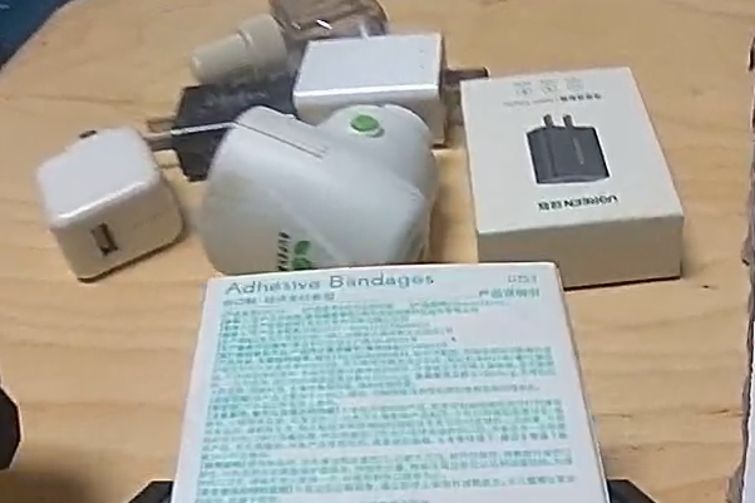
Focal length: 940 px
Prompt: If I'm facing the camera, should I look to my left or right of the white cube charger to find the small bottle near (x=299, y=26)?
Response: Left.

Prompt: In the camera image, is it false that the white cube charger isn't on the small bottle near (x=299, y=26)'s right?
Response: No.

